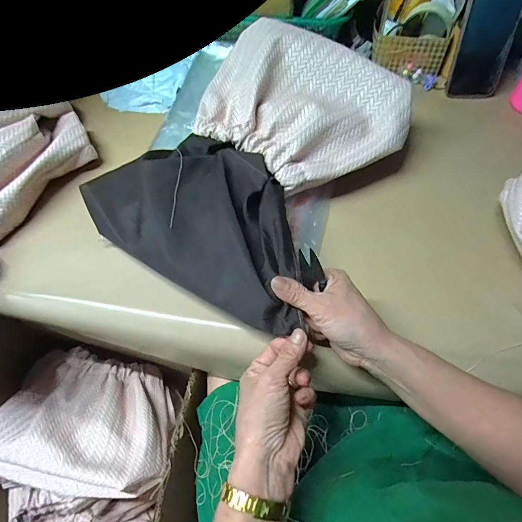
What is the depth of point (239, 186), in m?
0.395
